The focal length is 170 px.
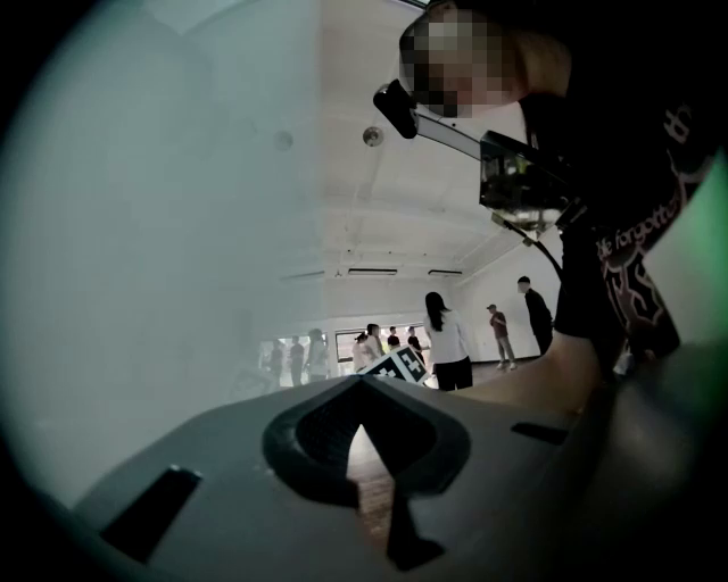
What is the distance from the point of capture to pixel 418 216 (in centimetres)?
313.7

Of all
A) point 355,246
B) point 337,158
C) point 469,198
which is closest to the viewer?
point 337,158

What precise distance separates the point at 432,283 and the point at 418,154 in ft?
14.599

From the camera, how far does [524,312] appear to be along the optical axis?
11.930ft

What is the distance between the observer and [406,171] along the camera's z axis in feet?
7.853

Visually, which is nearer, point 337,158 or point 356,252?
point 337,158

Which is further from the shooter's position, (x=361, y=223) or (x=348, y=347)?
(x=348, y=347)

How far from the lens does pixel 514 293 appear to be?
3.932m

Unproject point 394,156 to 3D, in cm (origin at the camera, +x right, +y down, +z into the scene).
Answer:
(43.1, -205.7, 215.0)

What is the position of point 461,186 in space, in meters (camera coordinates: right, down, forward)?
(1.808, -2.011, 2.686)

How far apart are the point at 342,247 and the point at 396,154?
7.076 feet

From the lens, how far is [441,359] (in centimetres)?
195.4

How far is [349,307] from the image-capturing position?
4.937 metres

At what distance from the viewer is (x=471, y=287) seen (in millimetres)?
5360

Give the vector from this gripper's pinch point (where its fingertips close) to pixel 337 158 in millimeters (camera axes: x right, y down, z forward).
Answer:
(-416, -2016, 1990)

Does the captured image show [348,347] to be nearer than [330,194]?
No

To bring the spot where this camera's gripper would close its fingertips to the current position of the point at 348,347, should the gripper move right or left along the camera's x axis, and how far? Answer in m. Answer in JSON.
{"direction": "left", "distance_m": 0.508}

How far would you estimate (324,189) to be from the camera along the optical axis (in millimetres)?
2559

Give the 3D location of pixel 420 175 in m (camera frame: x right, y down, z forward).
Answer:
(0.923, -1.982, 2.480)

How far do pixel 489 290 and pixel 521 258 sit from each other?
4.528 feet

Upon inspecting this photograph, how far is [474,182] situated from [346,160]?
2383mm

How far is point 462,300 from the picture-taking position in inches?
226.18

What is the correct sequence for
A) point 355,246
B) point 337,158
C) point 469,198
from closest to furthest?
point 337,158 → point 469,198 → point 355,246

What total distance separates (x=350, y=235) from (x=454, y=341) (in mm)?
2941

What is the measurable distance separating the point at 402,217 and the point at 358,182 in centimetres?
111.6

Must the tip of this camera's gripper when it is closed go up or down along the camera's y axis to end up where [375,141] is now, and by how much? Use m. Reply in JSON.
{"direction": "up", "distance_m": 1.508}

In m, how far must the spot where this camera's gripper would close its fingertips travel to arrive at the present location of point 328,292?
4.898
